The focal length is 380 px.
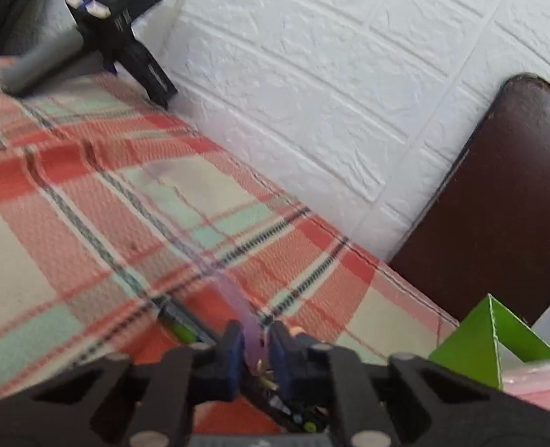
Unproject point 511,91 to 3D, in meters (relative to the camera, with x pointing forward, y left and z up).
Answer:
(0.287, -0.223, 0.127)

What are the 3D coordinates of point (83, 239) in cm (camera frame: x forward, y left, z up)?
(19.0, 10.6, -0.8)

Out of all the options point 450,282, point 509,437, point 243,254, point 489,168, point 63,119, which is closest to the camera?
point 509,437

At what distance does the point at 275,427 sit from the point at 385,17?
0.36m

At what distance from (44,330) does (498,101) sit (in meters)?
0.38

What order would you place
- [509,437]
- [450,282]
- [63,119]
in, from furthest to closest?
1. [450,282]
2. [63,119]
3. [509,437]

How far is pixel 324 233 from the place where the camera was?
1.153ft

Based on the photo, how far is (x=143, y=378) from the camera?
0.262 feet

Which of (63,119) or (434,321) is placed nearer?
(63,119)

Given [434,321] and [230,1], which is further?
[230,1]

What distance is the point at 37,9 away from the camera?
49.3 centimetres

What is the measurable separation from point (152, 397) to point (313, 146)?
351 millimetres

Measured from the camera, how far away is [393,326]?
0.28 m

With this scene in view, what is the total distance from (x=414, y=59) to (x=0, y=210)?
36.4cm

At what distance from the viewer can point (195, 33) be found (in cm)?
40.5

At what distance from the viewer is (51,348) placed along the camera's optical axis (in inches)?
5.13

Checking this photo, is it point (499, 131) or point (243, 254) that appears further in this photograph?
point (499, 131)

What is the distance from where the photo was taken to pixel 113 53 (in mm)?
342

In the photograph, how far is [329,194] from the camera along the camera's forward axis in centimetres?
40.0

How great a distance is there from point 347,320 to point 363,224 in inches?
6.37

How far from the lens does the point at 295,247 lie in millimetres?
300

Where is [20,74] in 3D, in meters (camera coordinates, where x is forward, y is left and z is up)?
(0.273, 0.235, 0.144)

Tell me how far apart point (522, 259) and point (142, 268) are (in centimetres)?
33.9
